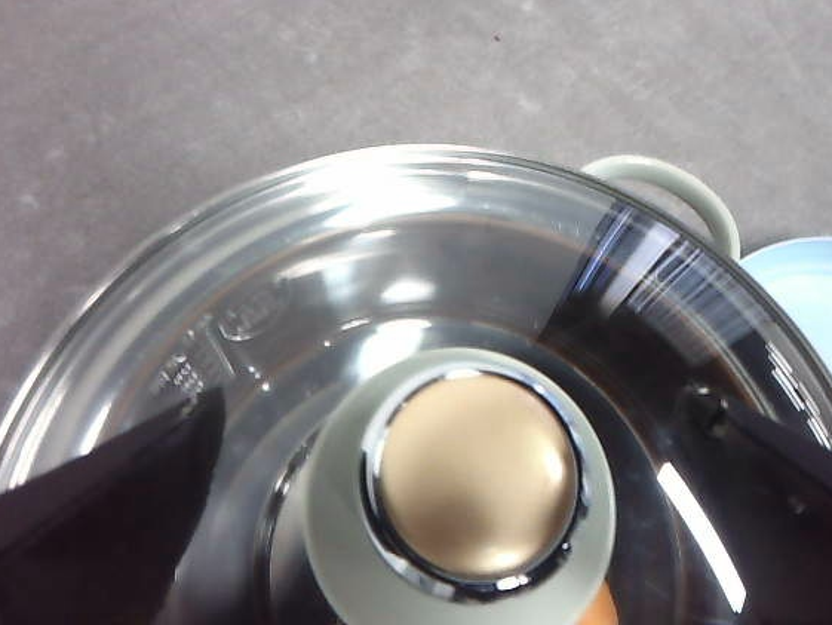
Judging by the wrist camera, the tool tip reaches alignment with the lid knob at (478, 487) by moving down.
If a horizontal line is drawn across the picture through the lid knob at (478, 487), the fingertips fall above it.
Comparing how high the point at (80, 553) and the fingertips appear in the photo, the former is lower.
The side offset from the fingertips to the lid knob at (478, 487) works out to 0.5 centimeters right.
